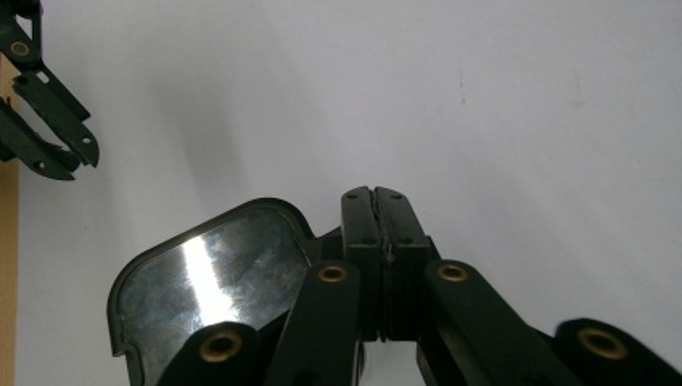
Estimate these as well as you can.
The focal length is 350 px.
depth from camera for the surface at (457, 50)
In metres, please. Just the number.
0.26

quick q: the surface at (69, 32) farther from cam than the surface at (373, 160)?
Yes.

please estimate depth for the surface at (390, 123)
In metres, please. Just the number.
0.24

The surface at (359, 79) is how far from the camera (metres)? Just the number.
0.26

